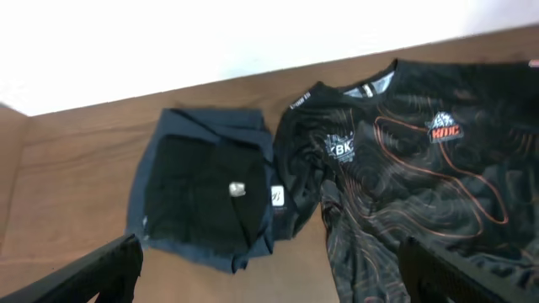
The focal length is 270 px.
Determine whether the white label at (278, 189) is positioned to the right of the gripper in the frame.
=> yes
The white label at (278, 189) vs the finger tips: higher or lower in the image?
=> higher
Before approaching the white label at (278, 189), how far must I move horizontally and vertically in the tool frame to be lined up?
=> right: 0.5 inches, down: 9.1 inches
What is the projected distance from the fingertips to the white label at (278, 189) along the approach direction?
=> 14.9 inches
